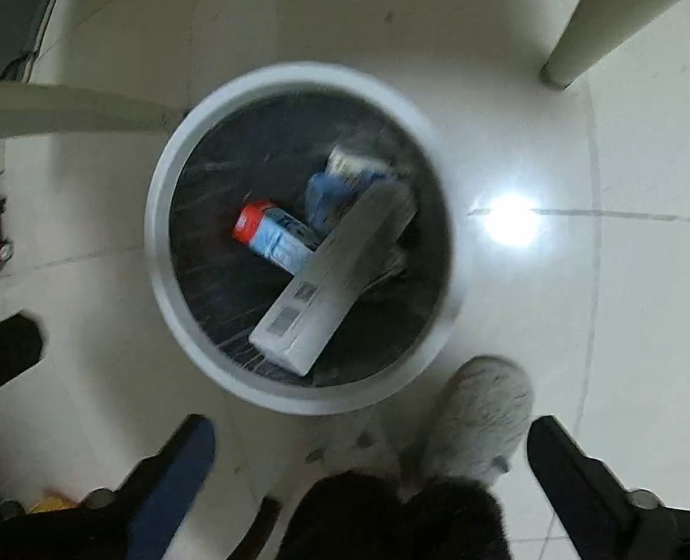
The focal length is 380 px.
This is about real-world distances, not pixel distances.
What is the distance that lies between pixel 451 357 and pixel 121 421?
30.33 inches

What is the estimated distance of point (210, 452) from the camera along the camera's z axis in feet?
0.338

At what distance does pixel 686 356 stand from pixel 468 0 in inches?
24.01

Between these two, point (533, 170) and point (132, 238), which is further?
point (132, 238)

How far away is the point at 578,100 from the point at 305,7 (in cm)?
40.3

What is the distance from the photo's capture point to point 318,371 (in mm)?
298

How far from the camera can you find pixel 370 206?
34.6 cm

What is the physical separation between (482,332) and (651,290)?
261mm

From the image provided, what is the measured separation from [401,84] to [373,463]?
0.515 m

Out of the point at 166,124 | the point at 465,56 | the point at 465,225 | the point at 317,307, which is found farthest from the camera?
the point at 166,124

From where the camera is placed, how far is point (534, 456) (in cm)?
9.4

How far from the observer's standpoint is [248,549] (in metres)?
0.533

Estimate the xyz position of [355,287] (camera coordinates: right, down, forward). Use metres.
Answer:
(0.008, 0.007, 0.311)

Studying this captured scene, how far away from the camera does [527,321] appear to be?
46.0 centimetres

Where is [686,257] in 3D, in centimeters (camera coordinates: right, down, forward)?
(47.7, -4.5, 36.8)

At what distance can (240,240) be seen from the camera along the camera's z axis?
364 mm

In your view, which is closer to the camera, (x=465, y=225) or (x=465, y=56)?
(x=465, y=225)

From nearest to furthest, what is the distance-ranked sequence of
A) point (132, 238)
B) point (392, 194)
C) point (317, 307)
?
point (317, 307) < point (392, 194) < point (132, 238)

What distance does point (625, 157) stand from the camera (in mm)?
375

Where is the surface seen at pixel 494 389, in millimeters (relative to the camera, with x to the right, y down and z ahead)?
(194, 141, 449)

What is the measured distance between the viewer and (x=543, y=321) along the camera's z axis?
1.487ft

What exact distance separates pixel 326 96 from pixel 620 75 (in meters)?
0.420

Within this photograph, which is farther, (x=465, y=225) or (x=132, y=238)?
(x=132, y=238)
